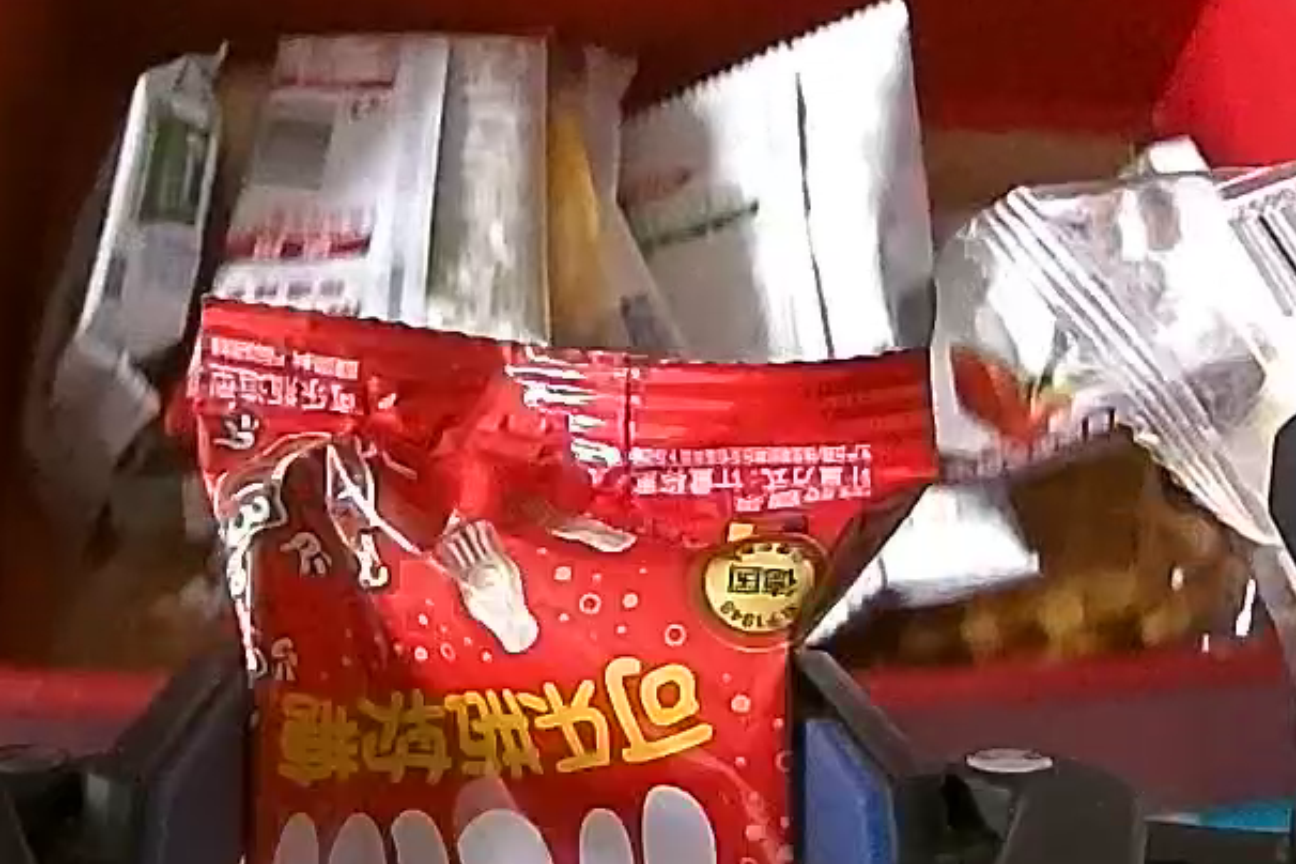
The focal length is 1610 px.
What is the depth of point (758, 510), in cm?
14.4
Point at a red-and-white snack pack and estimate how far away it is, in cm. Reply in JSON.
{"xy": [522, 589], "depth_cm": 14.5}
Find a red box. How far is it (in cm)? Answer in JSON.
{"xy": [1057, 9], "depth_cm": 35.3}
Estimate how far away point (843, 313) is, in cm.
27.4
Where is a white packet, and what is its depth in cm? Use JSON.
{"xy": [118, 317], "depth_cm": 25.6}
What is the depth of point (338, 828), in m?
0.138
